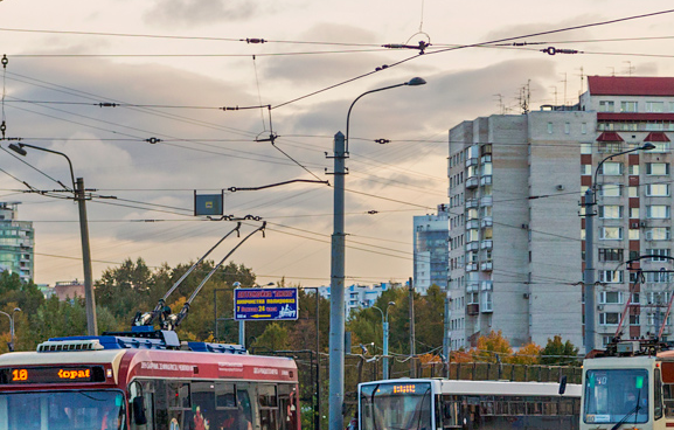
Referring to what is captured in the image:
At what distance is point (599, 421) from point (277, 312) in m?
27.4

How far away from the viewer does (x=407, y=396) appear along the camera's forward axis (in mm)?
43515

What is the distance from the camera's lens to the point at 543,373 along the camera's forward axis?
5158 cm

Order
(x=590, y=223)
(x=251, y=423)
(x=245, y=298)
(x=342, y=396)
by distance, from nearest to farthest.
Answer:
(x=251, y=423)
(x=342, y=396)
(x=590, y=223)
(x=245, y=298)

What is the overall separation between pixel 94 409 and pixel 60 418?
1.55 feet

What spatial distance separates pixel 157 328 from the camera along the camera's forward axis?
27.4 metres

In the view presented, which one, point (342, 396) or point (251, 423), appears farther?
point (342, 396)

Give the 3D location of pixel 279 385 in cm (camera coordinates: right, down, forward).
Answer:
(-101, 301, 2968)

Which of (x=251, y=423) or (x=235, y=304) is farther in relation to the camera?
(x=235, y=304)

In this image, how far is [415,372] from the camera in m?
52.8

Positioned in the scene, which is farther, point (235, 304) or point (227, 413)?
point (235, 304)

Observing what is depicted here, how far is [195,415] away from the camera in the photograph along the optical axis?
84.1ft

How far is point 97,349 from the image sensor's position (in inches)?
937

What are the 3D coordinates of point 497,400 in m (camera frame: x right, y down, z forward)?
(4.39, 5.08, 45.63)

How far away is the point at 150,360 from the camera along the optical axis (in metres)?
24.3

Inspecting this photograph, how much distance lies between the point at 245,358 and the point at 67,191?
13.6 meters

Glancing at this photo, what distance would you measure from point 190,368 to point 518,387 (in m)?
22.2

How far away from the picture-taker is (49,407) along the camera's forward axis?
23.3 m

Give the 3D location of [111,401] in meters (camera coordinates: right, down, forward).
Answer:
(-3.09, 2.56, 23.20)

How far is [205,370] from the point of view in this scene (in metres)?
26.3

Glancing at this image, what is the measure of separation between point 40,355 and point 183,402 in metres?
2.59

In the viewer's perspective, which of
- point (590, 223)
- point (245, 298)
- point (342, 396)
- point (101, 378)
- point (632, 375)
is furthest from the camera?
point (245, 298)

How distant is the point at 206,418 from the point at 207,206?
17588 millimetres
